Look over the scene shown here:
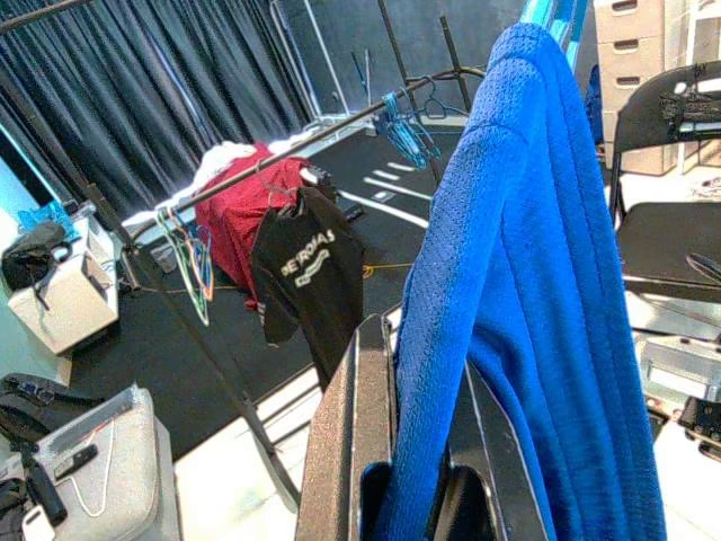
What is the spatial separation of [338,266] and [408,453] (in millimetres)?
1193

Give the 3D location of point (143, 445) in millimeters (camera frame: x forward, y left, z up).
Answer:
(1100, 529, -427)

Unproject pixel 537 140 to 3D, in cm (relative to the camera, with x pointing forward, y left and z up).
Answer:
(9.2, -3.5, 2.6)

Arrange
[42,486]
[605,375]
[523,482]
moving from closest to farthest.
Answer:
[523,482] < [605,375] < [42,486]

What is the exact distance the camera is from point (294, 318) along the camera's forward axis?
114.9 cm

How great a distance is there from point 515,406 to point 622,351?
34 mm

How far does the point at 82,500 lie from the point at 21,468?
0.227 metres

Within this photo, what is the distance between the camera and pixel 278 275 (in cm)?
109.9

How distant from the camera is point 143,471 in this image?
103.6 centimetres

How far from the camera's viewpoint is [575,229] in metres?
0.106

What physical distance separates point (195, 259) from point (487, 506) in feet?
3.337

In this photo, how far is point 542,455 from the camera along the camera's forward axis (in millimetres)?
114

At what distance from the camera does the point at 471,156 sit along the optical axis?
0.255ft

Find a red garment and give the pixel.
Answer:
(243, 204)

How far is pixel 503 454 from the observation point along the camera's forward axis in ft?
0.219

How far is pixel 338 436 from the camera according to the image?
7.0cm

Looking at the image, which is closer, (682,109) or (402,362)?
(402,362)
